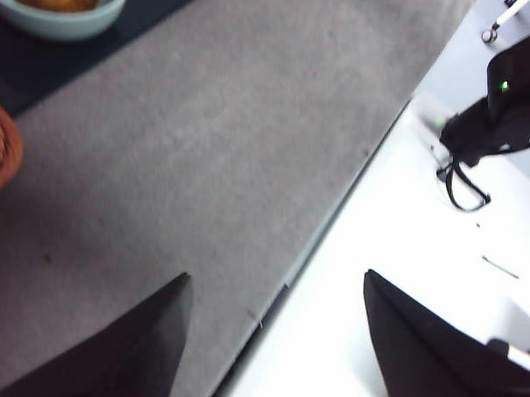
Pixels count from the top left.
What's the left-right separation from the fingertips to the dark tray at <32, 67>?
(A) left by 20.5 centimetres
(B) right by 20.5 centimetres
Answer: (A)
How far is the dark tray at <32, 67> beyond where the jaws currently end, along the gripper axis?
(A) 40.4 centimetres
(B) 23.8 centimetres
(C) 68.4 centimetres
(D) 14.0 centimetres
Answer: (B)
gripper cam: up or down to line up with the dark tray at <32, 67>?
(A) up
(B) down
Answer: (A)
